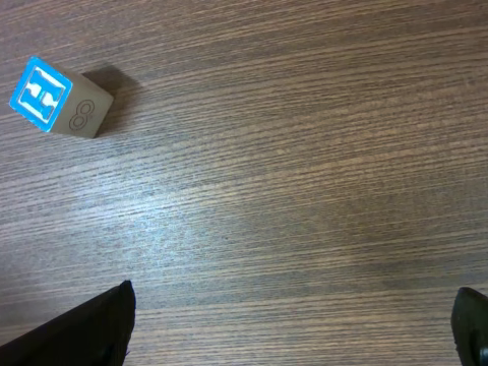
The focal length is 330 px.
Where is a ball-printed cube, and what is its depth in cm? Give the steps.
Pixel: (58, 100)
Opposite edges: (46, 131), (74, 73)
Apparent size = √((74 − 46)² + (131 − 73)²) = 64 px
True size ≈ 3.5 cm
Depth = focal length × true size ÷ apparent size = 330 × 3.5 ÷ 64 = 18.0 cm
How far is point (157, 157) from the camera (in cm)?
19.4
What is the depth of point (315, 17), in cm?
17.7
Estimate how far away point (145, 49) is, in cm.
19.4
